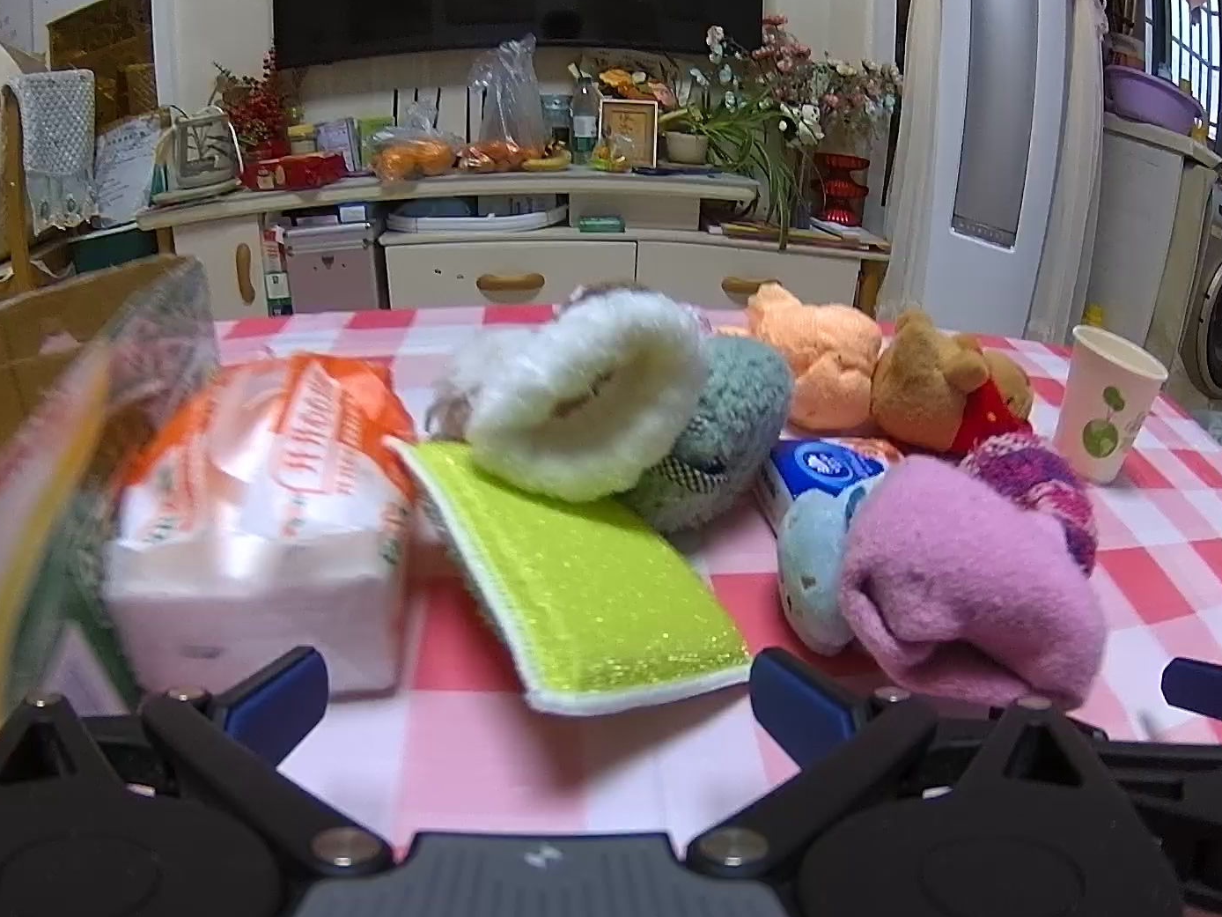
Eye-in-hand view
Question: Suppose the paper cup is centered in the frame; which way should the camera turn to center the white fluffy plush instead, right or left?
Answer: left

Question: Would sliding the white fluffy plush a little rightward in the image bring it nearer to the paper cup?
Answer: yes

